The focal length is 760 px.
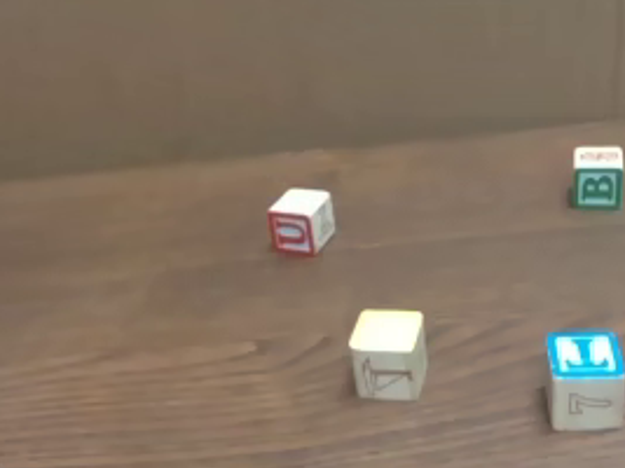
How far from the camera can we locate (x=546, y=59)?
0.58 metres

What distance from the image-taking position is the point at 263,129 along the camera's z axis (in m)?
0.64

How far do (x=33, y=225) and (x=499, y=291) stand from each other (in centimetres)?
34.9

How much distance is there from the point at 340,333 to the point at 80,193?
30.2cm

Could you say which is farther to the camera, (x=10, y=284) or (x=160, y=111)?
(x=160, y=111)

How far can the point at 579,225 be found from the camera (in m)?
0.46

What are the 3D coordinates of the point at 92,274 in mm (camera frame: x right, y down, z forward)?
(-139, 26, 499)

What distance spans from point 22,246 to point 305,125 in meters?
0.23

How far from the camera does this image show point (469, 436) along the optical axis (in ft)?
1.05

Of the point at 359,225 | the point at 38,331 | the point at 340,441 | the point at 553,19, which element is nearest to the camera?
the point at 340,441

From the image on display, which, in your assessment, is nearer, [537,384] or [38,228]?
[537,384]

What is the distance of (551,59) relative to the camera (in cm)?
57.6

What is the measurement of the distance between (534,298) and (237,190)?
257 millimetres

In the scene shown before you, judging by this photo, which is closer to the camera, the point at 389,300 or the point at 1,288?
the point at 389,300

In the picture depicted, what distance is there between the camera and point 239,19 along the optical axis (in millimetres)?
595

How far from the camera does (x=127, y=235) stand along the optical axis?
0.54m

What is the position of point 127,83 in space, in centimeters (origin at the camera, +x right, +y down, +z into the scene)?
(-14.8, -12.2, 63.3)

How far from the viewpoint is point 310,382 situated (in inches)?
14.59

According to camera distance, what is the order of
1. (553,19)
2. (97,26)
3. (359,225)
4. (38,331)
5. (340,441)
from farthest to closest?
(97,26) > (553,19) > (359,225) > (38,331) > (340,441)

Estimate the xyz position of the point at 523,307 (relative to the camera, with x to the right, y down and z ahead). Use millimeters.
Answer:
(112, 39, 395)

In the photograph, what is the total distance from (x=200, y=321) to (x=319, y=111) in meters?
0.25

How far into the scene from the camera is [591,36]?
1.846 ft

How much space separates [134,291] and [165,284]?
0.02m
